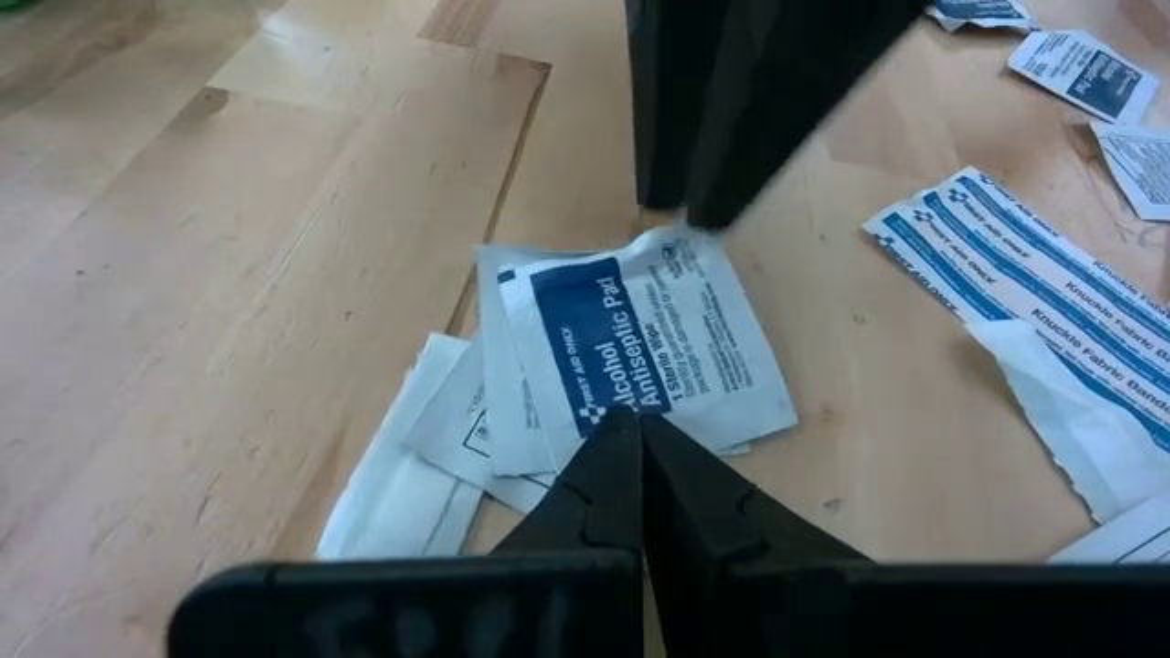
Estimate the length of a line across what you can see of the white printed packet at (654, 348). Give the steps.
Actual span ~ 5.1 cm
Opposite edges: (533, 382), (755, 321)
Apparent span = sqrt((755 - 533)**2 + (382 - 321)**2) = 230 px
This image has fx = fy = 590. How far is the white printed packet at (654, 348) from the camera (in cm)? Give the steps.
Depth = focal length * actual span / apparent span = 590 * 5.1 / 230 = 13.1 cm
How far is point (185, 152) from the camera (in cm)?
14.3
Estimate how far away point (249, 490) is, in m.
0.099
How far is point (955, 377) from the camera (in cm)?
13.3
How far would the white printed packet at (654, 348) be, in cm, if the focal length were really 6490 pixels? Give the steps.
Depth = focal length * actual span / apparent span = 6490 * 5.1 / 230 = 143.9 cm
